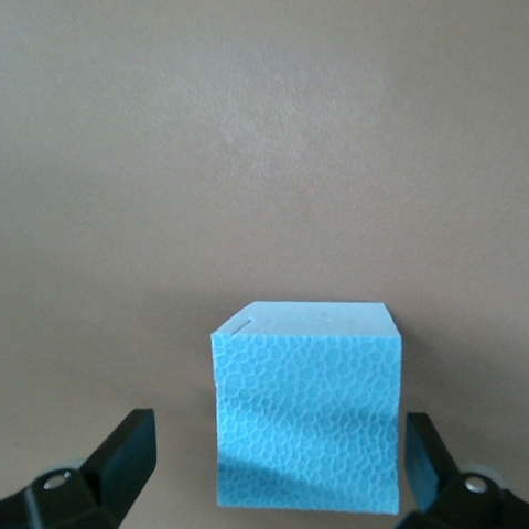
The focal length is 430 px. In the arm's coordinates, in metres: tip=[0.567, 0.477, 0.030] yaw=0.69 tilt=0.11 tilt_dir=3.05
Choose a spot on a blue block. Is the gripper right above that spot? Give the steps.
Blue block: at (309, 408)
Where the gripper would land: (284, 421)
Error right in the picture ≈ 0.012 m
Error up in the picture ≈ 0.016 m
Picture right, in the arm's axes = (cos(yaw), sin(yaw)) = (cos(0.69), sin(0.69)) = (0.771, 0.637)
Picture up, in the arm's axes = (-sin(yaw), cos(yaw)) = (-0.637, 0.771)
Move = error right × picture right + error up × picture up = 0.012 × (0.771, 0.637) + 0.016 × (-0.637, 0.771) = (-0.001, 0.020) m
New position = tip + move = (0.567, 0.477) + (-0.001, 0.020) = (0.566, 0.497) m
Length of the move = √((-0.001)² + 0.020²) = 0.02002 m
Lined up (within 0.02 m)? 0.02002 ≥ 0.02, so no
